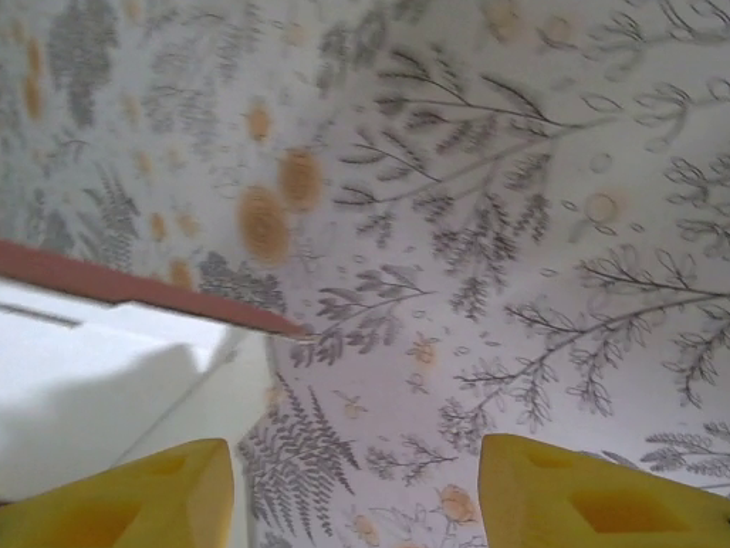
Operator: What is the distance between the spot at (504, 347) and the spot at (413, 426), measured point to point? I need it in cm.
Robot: 6.7 centimeters
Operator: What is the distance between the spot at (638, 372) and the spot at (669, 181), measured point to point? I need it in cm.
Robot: 6.0 centimeters
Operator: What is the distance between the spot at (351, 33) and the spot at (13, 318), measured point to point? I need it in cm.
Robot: 15.6 centimeters
